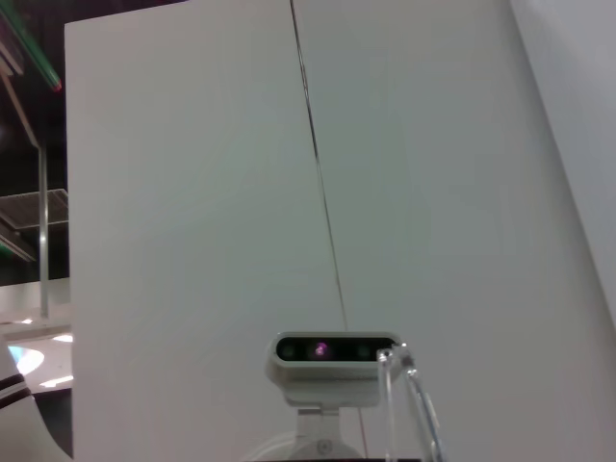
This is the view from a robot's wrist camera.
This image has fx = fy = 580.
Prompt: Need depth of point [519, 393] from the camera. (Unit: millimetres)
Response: 784mm.

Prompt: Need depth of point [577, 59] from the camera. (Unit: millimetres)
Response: 792mm.

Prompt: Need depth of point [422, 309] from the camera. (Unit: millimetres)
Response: 812mm.

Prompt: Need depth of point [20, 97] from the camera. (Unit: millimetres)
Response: 3690mm.

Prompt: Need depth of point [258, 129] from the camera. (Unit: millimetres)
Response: 874mm.

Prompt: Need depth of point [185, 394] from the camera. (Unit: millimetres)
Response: 785mm.

